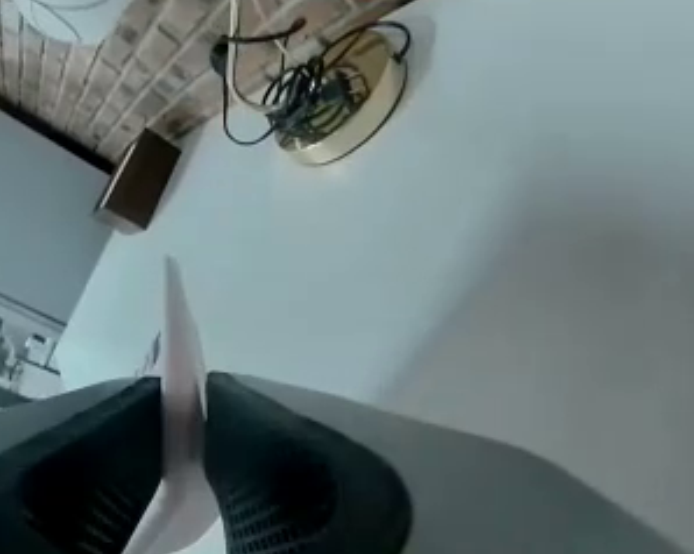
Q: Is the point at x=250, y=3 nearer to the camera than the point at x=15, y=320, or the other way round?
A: the point at x=250, y=3
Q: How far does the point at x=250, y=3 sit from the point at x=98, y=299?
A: 0.622 metres
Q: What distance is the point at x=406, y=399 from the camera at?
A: 0.217 metres
